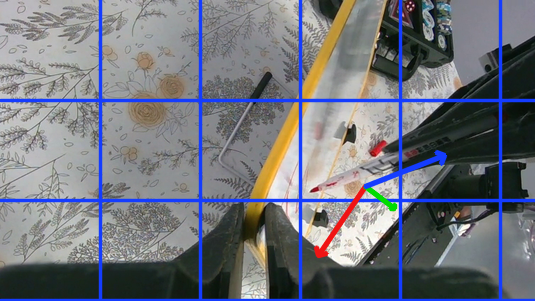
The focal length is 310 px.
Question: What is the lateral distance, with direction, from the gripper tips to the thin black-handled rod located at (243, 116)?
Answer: Just about 2.3 cm to the left.

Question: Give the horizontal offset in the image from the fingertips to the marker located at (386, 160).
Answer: For the marker located at (386, 160): 8.5 cm to the right.

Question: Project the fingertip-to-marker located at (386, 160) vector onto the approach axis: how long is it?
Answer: That'd be 5.7 cm.

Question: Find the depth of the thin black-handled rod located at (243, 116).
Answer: It's roughly 39.6 cm from the lens.

